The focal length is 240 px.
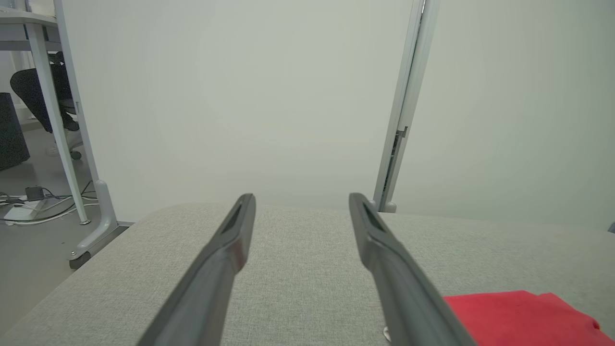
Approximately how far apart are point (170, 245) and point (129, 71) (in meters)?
0.610

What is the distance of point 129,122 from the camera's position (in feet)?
2.348

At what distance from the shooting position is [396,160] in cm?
76.5

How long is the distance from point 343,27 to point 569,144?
0.829 m

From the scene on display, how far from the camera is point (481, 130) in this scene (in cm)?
72.2

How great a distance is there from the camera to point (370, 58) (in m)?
0.652

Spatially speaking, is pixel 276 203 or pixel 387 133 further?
pixel 276 203

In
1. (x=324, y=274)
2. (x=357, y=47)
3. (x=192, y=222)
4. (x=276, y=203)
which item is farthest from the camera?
(x=276, y=203)

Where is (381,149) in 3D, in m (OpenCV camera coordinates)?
(0.236, -0.111, 0.752)

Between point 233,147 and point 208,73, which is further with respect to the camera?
point 233,147

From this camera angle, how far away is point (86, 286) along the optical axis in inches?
10.58

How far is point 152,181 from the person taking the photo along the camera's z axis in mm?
795

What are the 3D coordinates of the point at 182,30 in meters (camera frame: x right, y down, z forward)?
(-0.338, -0.417, 0.621)

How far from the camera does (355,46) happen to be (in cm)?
64.0

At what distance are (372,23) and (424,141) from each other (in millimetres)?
376

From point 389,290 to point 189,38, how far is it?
0.788 m

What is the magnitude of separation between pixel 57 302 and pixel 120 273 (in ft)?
0.213

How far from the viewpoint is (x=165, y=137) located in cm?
73.4

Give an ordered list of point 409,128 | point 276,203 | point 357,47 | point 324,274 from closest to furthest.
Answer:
point 324,274, point 357,47, point 409,128, point 276,203

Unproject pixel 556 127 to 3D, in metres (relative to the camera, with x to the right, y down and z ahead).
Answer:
(0.797, -0.181, 0.713)

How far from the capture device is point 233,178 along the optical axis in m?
0.790

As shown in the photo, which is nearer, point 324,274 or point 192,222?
point 324,274

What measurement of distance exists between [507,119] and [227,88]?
85.6 cm
